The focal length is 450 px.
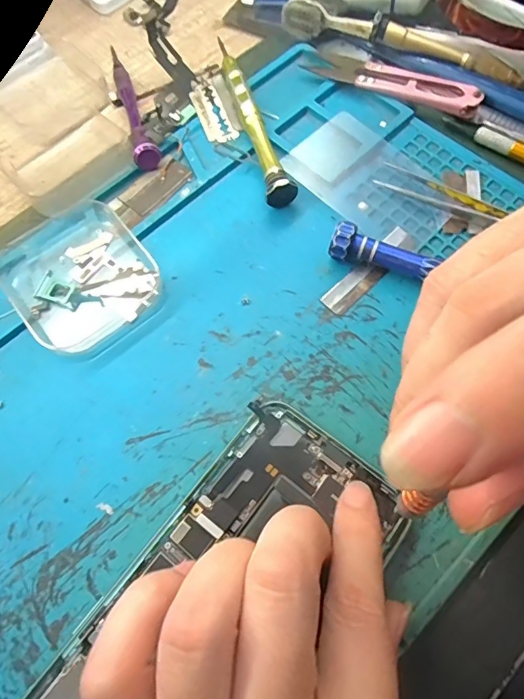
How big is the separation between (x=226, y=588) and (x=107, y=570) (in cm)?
8.3

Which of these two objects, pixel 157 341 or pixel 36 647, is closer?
pixel 36 647

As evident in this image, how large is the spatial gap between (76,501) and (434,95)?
27.4 cm

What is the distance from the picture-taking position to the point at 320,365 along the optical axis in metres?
0.203

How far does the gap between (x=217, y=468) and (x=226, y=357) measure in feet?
0.166

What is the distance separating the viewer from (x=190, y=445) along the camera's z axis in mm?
193

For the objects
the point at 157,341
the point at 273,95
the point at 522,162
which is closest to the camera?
the point at 157,341

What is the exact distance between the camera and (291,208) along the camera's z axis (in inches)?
9.20

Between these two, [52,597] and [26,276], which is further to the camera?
[26,276]

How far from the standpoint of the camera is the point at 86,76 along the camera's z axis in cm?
28.8

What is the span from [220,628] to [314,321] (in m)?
0.135

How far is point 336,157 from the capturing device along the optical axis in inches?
9.53

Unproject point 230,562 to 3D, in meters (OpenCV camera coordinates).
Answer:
(-0.009, 0.059, 0.124)

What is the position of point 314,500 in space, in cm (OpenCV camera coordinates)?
(2.1, 6.0, 17.9)

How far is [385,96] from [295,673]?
273 millimetres

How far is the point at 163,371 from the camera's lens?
0.206 m

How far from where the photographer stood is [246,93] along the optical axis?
246 mm

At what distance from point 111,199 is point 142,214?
18 millimetres

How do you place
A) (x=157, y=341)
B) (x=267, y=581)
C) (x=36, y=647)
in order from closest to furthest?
(x=267, y=581) < (x=36, y=647) < (x=157, y=341)

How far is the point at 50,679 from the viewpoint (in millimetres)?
157

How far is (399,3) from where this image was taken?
0.278 m

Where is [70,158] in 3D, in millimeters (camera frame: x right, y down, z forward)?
(-111, -111, 262)

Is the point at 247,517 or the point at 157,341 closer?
the point at 247,517
